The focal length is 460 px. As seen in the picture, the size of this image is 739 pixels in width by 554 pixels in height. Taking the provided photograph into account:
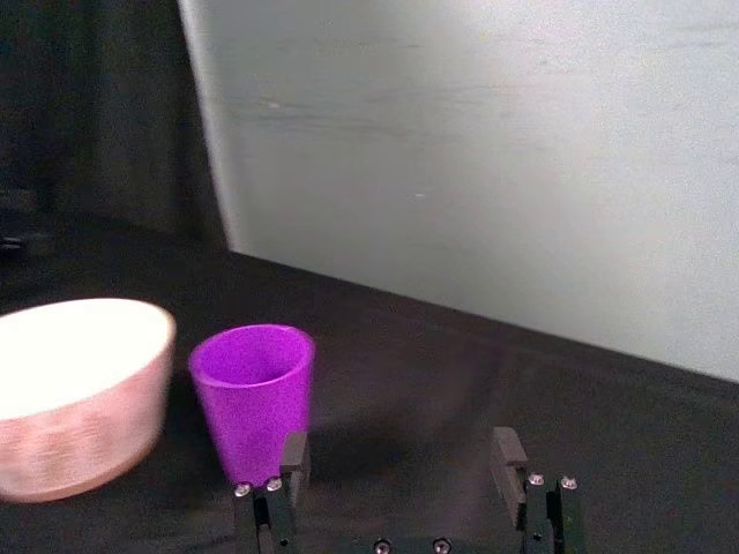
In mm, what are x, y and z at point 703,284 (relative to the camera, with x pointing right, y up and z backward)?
(454, -9, -610)

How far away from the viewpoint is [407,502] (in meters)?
0.27

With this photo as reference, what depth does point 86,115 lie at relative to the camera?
837 mm

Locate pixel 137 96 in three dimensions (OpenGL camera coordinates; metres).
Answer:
(-0.447, 0.352, -0.873)

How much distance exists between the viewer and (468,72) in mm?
674

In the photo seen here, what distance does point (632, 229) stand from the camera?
630 mm

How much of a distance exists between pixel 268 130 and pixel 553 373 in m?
0.74

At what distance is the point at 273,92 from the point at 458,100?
1.245ft

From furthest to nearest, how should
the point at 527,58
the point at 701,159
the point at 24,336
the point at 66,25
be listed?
the point at 66,25 > the point at 527,58 > the point at 701,159 > the point at 24,336

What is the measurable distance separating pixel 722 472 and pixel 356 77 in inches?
28.20

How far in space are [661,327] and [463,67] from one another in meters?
0.48

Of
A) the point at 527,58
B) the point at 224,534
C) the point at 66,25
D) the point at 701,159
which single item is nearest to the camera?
the point at 224,534

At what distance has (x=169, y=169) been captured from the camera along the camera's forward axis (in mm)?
930

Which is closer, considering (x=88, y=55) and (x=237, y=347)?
(x=237, y=347)

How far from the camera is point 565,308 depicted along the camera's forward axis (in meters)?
0.72

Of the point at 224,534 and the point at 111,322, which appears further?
the point at 111,322

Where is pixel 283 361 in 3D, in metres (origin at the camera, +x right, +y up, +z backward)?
(-0.053, -0.053, -0.284)

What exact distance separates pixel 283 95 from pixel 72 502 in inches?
30.38

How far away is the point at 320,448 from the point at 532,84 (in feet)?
1.87

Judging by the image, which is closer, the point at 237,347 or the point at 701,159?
the point at 237,347

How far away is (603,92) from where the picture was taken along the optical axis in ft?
1.95

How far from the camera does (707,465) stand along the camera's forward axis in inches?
11.45

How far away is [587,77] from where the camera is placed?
1.958 ft
